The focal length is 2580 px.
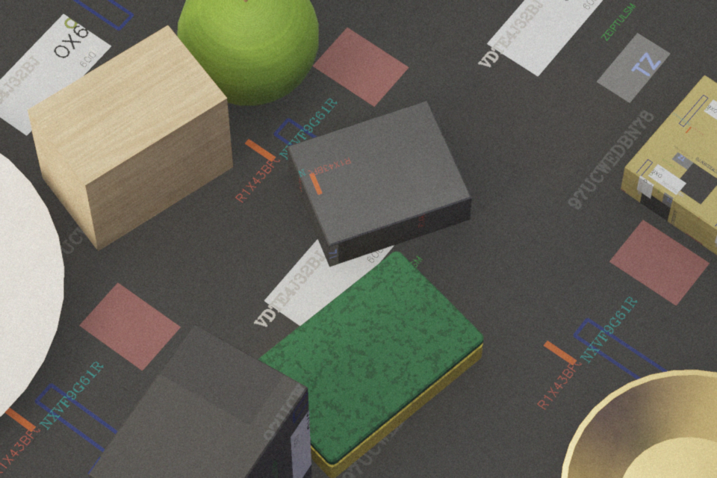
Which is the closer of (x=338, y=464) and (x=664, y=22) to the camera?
(x=338, y=464)

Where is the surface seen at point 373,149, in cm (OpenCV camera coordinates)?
(0.8, -5.2, 147.6)

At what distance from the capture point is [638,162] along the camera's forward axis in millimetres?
1472

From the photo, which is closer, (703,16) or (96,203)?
(96,203)

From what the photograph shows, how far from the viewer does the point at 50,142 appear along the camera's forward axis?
1.42 m

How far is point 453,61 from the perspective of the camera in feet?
5.04

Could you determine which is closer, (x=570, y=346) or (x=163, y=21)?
(x=570, y=346)

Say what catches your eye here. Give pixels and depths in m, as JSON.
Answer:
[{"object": "sponge", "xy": [374, 358], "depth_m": 1.418}, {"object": "block", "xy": [132, 137], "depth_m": 1.421}]

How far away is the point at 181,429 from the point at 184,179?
10.35 inches

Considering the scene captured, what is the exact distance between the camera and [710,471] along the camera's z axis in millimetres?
1411

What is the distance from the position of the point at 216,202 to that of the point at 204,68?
7.9 centimetres

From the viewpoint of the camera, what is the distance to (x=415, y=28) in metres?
1.55

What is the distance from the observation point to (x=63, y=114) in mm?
1427

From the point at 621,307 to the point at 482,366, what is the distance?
0.09 metres

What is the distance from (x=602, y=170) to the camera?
1502 millimetres

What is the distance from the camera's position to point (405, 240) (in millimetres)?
1479

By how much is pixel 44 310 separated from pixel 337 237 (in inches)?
6.65

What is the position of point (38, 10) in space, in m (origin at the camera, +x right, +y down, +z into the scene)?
(-0.193, -0.138, 1.552)
